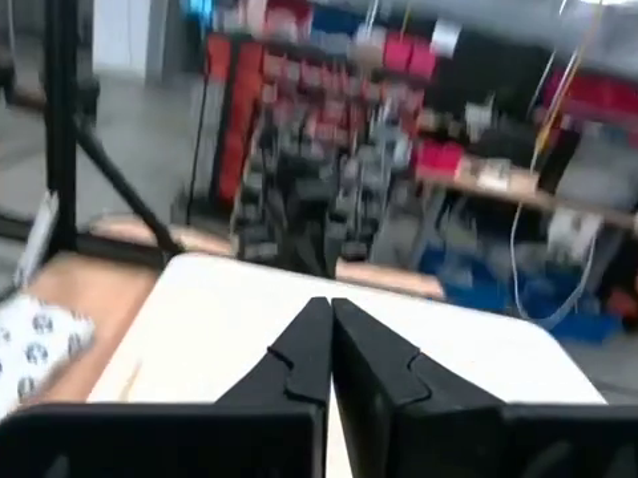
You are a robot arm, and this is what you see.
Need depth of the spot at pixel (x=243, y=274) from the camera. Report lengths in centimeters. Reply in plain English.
The spot at pixel (x=243, y=274) is at a depth of 40.5 centimeters.
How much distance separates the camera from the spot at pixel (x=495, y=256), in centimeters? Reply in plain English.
The camera sees the spot at pixel (x=495, y=256) at a depth of 296.1 centimeters.
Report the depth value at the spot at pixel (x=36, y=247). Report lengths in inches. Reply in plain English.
From the viewpoint of this photo, the spot at pixel (x=36, y=247) is 25.3 inches away.
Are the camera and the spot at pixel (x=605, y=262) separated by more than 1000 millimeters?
Yes.
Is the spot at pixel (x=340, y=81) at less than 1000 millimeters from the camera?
No.
